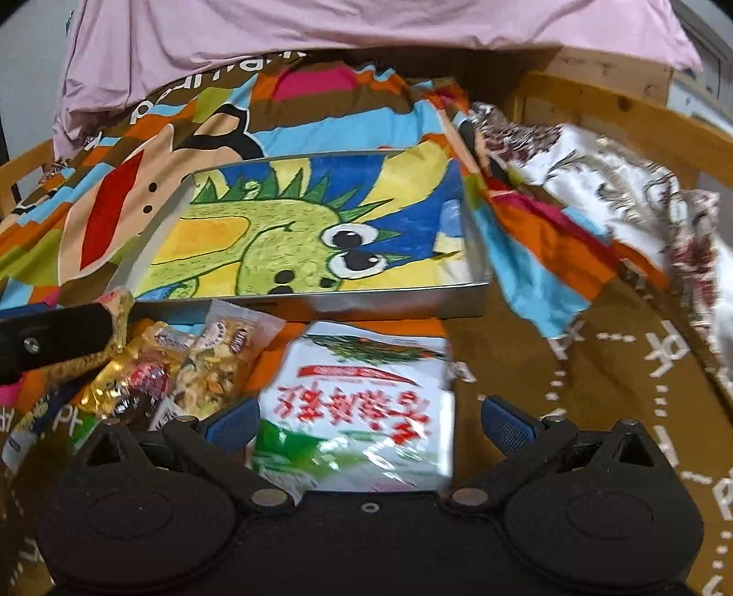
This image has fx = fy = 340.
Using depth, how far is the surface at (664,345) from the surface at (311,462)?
Approx. 21.7 cm
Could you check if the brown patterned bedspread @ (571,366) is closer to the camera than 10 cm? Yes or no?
No
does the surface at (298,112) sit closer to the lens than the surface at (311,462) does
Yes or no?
No
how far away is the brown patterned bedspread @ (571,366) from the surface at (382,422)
Approx. 12.9 cm
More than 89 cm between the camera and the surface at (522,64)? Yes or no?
No
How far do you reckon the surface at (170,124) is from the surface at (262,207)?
Approx. 26.7 cm
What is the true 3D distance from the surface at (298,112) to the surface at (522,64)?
Approx. 46.6 cm
